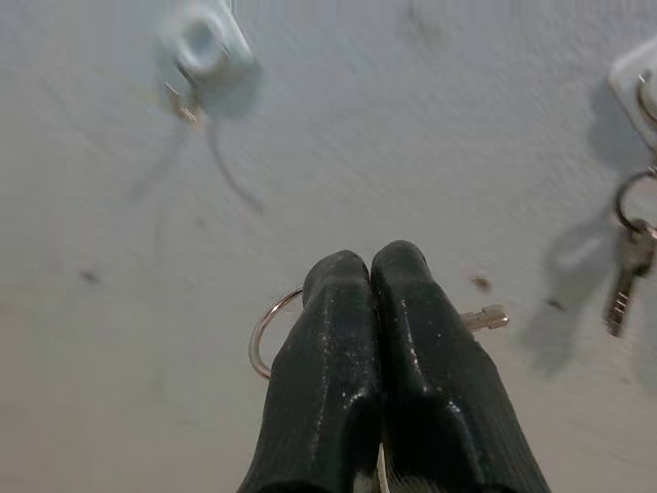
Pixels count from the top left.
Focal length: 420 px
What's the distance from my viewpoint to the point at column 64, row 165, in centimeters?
Maybe 25.6 centimeters.
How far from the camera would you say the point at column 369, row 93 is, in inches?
Roughly 7.9 inches from the viewpoint.
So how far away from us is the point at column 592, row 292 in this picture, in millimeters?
It's about 191 millimeters away.
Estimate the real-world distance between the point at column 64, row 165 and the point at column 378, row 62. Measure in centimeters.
Somewhere around 19.9 centimeters.
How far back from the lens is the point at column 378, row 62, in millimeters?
The camera is 198 millimeters from the point at column 378, row 62.
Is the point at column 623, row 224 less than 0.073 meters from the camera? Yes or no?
No.
